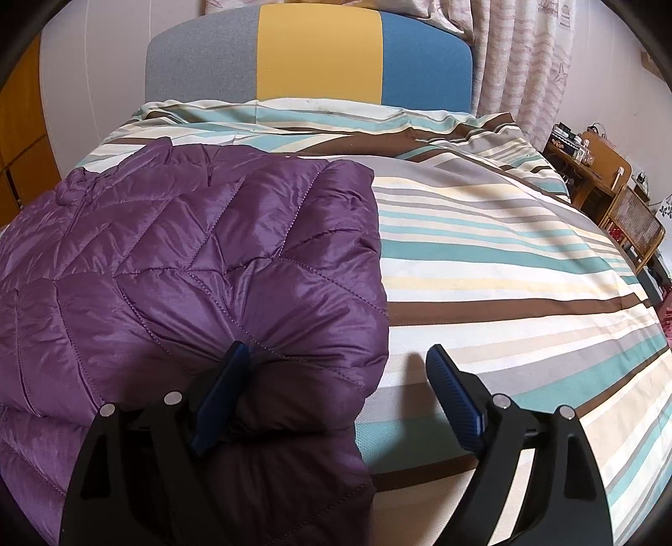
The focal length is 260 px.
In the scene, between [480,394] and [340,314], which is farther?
[340,314]

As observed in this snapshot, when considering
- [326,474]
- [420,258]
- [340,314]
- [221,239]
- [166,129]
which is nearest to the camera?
[326,474]

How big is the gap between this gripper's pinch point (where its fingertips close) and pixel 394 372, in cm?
3.2

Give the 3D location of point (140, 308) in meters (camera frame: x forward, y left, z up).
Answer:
(0.099, 0.095, -0.013)

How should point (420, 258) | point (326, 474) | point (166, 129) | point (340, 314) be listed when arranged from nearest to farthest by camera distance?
1. point (326, 474)
2. point (340, 314)
3. point (420, 258)
4. point (166, 129)

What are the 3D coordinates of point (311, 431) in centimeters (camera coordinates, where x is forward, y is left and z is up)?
(7.8, 0.8, -5.2)

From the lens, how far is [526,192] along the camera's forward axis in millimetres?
234

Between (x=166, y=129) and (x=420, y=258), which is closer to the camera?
(x=420, y=258)

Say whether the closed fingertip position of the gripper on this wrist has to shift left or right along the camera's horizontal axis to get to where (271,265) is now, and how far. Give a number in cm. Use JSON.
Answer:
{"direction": "left", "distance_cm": 3.1}

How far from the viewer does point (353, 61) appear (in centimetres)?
54.2

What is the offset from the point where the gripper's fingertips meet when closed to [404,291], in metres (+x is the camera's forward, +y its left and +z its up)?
(0.013, -0.037, 0.031)

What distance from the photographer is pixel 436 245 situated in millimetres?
171

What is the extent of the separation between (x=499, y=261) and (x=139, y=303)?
0.23 m

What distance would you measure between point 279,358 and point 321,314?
0.02 metres

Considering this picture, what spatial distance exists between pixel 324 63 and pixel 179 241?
0.72 metres

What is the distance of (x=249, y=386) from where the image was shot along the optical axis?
0.09 m

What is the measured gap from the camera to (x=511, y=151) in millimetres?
535

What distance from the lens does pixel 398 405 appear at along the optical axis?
0.325ft

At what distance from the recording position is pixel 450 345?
12.1 centimetres

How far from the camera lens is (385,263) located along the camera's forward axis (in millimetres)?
155

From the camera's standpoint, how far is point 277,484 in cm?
6.2

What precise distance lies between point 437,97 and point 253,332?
904 millimetres

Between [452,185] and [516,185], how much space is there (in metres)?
0.08

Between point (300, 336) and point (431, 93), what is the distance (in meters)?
0.89

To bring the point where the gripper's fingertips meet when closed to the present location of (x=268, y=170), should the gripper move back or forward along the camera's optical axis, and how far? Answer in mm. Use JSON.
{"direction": "forward", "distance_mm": 29}

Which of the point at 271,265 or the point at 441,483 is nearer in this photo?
the point at 441,483

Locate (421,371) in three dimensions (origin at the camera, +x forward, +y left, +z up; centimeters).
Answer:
(11.0, -3.9, -4.2)
